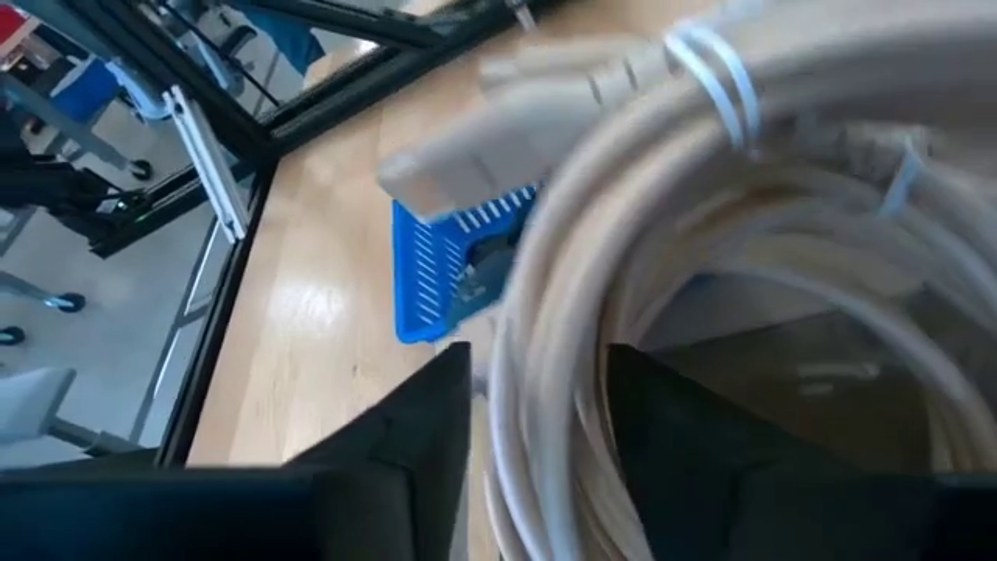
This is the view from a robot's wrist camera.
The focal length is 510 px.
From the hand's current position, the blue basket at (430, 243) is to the left.
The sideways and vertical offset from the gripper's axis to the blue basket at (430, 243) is 4.6 centimetres left and 2.3 centimetres down.
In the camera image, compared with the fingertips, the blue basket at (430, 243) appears higher.
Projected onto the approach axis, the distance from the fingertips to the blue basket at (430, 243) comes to 16.4 centimetres.
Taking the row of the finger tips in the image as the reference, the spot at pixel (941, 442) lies below it.
